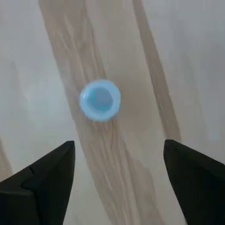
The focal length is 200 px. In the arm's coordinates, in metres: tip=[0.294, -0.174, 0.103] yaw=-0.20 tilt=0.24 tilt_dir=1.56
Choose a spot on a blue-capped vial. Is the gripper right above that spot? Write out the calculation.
Blue-capped vial: at (100, 98)
Spot straight below the gripper: (115, 120)
Gap right in the picture ≈ -0.012 m
Gap up in the picture ≈ 0.025 m
Picture right, in the arm's axes = (cos(yaw), sin(yaw)) = (cos(-0.20), sin(-0.20)) = (0.980, -0.199)
Picture up, in the arm's axes = (-sin(yaw), cos(yaw)) = (0.199, 0.980)
Move = gap right * picture right + gap up * picture up = -0.012 * (0.980, -0.199) + 0.025 * (0.199, 0.980) = (-0.007, 0.027) m
Target = tip + move = (0.294, -0.174) + (-0.007, 0.027) = (0.287, -0.147) m
Length of the move = sqrt((-0.007)^2 + 0.027^2) = 0.028 m
Lined up (within 0.02 m)? 0.028 >= 0.02, so no
